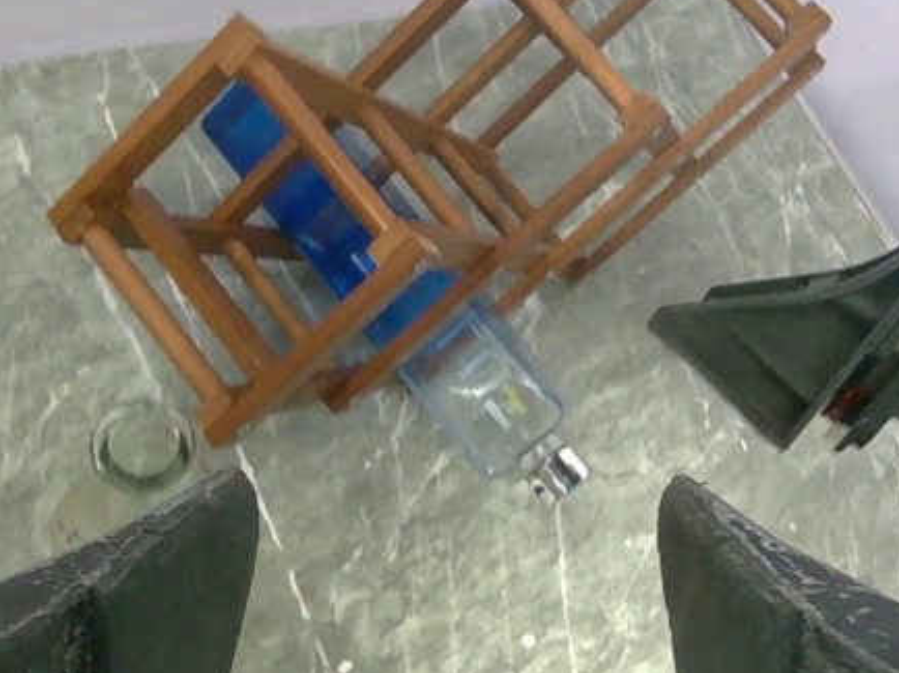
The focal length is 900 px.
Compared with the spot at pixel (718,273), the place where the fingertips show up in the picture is lower.
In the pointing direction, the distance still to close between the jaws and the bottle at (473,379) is 26.7 centimeters.
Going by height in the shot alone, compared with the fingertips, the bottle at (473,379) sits higher.
